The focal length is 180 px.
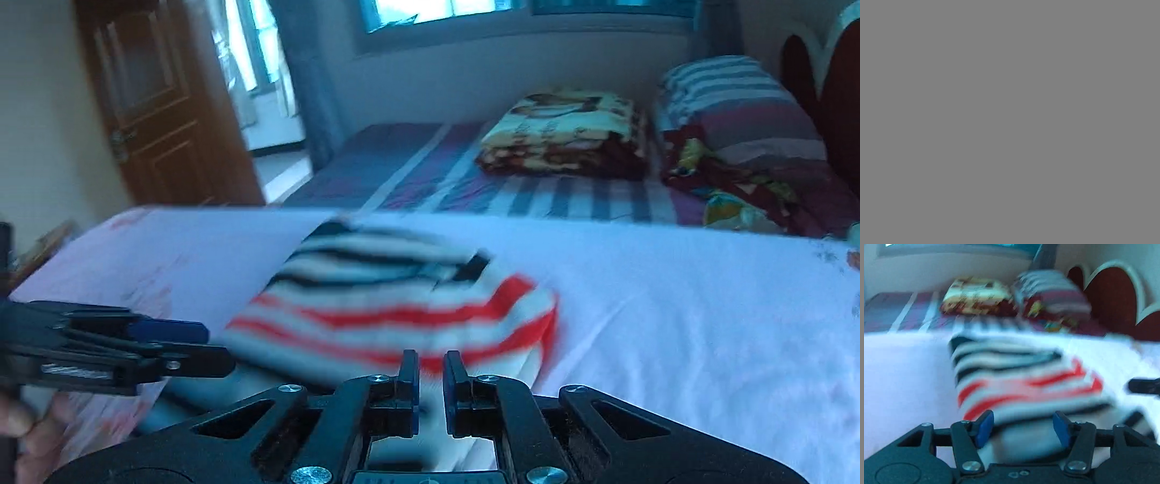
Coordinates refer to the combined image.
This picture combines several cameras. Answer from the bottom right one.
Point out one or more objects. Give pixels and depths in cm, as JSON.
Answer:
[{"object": "red headboard", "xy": [1113, 295], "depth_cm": 118.8}]

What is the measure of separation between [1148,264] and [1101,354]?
1.156 meters

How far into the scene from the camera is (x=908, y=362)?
260 millimetres

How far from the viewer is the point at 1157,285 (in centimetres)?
85.4

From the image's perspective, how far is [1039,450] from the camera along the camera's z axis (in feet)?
0.471

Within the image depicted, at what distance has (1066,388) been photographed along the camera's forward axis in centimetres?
22.6

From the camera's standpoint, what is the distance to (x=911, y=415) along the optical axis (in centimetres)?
18.9

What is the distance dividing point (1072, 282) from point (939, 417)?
6.026 feet

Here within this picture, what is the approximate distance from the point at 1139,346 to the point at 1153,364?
0.123m

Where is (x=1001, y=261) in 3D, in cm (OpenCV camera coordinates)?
(-11.5, -98.0, 149.2)

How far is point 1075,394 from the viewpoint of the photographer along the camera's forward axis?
0.212 m

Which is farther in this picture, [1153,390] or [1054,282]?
[1054,282]

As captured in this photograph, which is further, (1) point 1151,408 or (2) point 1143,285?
(2) point 1143,285

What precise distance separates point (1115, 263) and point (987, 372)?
4.896 ft

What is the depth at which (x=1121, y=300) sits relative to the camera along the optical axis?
1122 mm

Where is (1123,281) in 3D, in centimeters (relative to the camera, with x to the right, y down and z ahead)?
(84.6, -65.9, 107.0)

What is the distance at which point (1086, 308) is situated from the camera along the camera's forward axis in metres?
1.214

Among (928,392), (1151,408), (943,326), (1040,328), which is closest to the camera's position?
(928,392)
